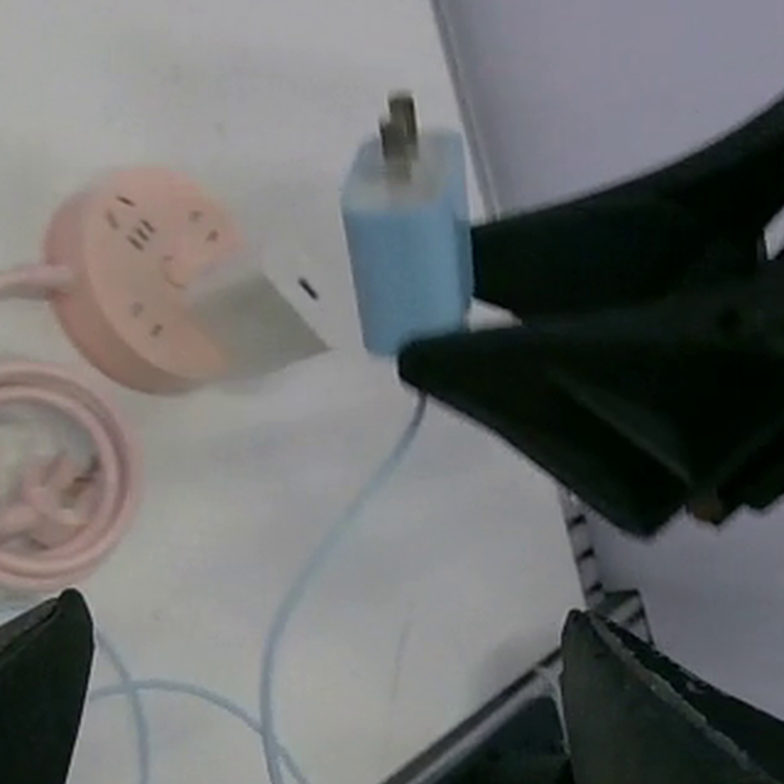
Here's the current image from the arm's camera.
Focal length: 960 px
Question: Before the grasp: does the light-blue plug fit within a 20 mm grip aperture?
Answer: nope

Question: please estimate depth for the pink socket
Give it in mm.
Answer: roughly 428 mm

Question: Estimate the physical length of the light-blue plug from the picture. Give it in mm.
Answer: roughly 57 mm

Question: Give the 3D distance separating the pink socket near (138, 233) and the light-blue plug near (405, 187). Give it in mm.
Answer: roughly 236 mm

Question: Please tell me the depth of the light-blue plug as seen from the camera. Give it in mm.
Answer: roughly 226 mm

